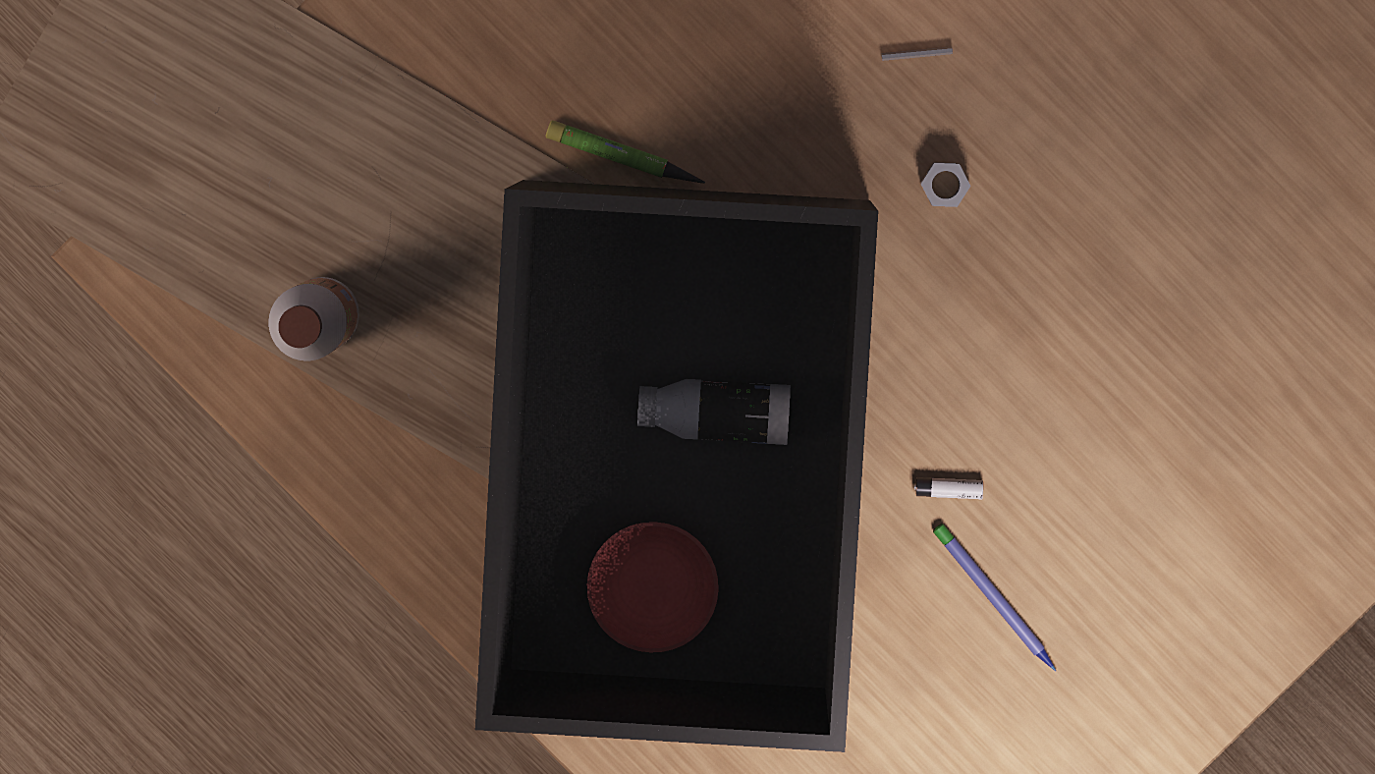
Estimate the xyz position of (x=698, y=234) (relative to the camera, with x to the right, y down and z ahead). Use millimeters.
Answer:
(8, -114, 3045)

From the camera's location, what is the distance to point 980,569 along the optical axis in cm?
306.1

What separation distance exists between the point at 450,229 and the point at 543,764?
2.780 feet

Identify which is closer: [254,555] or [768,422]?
[768,422]

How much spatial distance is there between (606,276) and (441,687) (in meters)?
0.808

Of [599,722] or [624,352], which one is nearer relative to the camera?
[599,722]

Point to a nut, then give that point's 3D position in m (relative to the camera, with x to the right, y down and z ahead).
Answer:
[957,195], at (0.200, -0.142, 3.028)

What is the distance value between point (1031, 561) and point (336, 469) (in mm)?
528

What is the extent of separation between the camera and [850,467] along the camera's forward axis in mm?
2839

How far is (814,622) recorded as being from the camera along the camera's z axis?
10.060 ft

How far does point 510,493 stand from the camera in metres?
2.921

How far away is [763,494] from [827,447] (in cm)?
6.0

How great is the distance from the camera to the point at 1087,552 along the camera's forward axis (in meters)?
3.064

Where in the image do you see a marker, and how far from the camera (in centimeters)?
(617,152), 303.3 centimeters

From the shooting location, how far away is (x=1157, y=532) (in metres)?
3.062

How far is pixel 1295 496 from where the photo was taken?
3058mm

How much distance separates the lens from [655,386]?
3055mm

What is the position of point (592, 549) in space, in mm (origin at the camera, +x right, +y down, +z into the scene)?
(-71, 122, 3065)

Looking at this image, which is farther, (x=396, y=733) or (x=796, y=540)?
(x=396, y=733)
